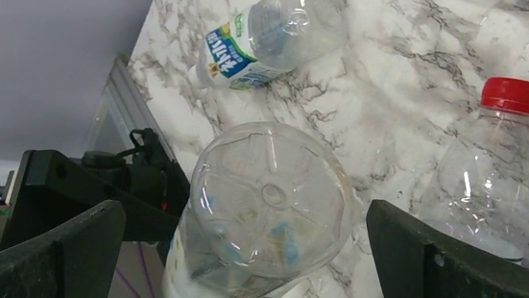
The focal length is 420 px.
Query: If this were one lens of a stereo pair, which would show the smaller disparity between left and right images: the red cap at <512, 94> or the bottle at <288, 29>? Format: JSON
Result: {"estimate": "the bottle"}
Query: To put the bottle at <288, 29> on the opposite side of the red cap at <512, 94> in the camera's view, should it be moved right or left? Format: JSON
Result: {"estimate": "right"}
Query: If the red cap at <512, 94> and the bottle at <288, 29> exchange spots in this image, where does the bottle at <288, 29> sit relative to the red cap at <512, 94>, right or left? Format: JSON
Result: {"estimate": "right"}
